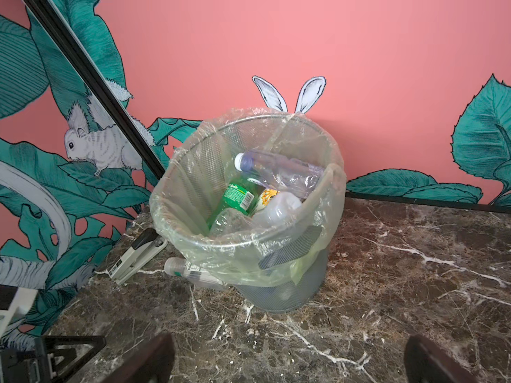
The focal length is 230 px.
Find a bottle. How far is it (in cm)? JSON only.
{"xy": [176, 267], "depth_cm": 54.9}
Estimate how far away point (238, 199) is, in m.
0.427
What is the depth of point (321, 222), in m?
0.268
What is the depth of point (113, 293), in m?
0.586
